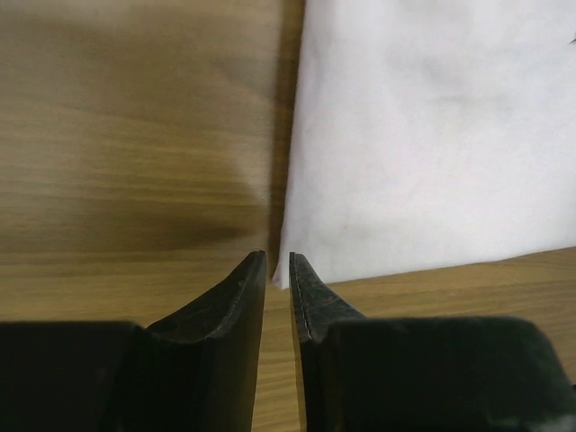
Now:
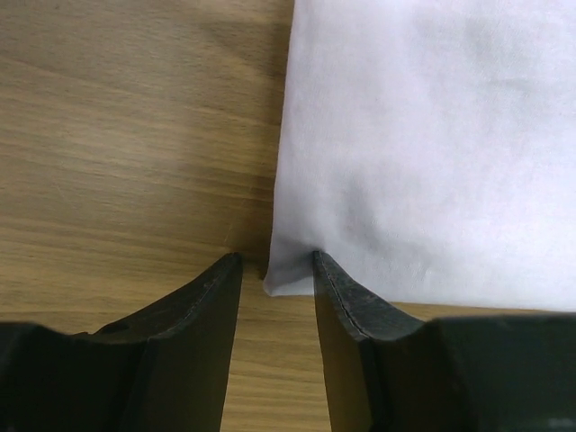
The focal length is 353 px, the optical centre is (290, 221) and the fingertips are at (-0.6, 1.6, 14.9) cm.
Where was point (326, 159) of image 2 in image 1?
[329, 169]
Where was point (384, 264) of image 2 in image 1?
[372, 246]
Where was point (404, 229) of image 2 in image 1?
[385, 214]
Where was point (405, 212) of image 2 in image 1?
[385, 201]
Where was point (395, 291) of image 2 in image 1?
[381, 266]
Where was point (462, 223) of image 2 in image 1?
[425, 205]
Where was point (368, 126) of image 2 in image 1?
[359, 139]
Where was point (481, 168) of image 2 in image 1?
[436, 161]
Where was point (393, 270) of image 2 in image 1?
[379, 250]
